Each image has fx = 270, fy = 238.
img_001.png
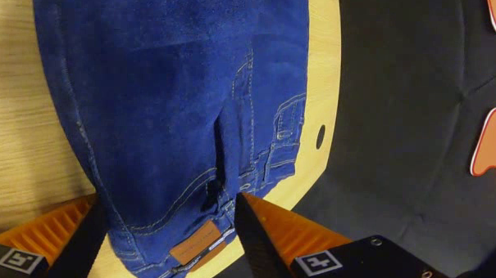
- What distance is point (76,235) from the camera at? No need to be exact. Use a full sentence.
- The range from the camera to point (76,235) is 9 cm.
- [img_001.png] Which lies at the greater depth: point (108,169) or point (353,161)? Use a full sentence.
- Between point (108,169) and point (353,161), the greater distance from the camera belongs to point (353,161).
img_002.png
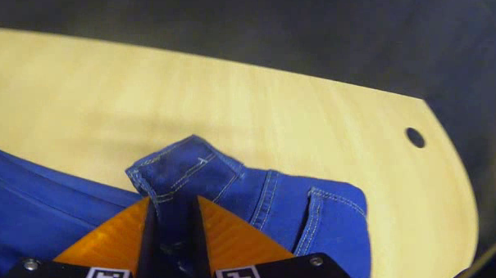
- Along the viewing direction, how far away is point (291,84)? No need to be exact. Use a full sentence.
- Along the camera's viewing axis, point (291,84) is 43 cm out.
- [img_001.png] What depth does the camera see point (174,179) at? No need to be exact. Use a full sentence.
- Point (174,179) is at a depth of 15 cm.
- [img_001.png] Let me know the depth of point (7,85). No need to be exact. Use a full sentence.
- As far as I can tell, point (7,85) is 7 cm from the camera.
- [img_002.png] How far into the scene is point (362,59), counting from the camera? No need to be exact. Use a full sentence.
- From the lens, point (362,59) is about 43 cm away.
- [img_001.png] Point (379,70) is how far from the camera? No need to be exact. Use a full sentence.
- The camera sees point (379,70) at a depth of 52 cm.
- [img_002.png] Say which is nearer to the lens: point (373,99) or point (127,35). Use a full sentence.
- In the comparison between point (373,99) and point (127,35), the closer to the camera is point (127,35).
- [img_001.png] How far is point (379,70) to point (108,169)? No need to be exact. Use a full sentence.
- As the crow flies, point (379,70) to point (108,169) is 58 cm.
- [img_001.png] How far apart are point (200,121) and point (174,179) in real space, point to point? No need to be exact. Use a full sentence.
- A straight line from point (200,121) to point (174,179) would be 4 cm long.
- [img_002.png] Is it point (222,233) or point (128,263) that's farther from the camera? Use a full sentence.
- Of point (222,233) and point (128,263), the camera is farther from point (222,233).
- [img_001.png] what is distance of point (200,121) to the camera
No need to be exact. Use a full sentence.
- The distance between the lens and point (200,121) is 15 cm.
